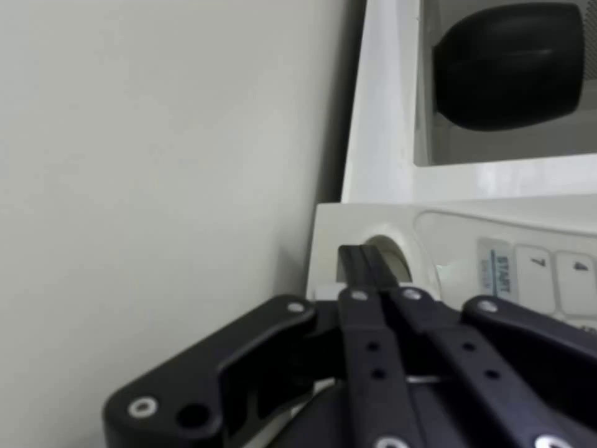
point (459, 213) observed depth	19 cm.
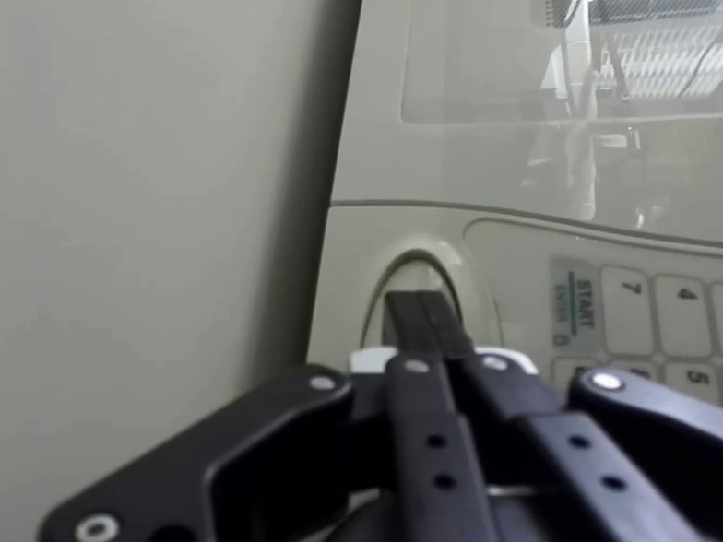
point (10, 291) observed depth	9 cm.
